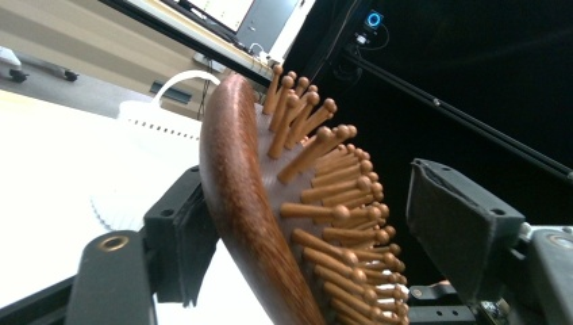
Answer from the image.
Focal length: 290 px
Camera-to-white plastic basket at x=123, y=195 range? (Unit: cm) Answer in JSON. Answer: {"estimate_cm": 25.7}
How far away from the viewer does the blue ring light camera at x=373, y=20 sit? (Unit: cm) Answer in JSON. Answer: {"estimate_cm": 146.9}
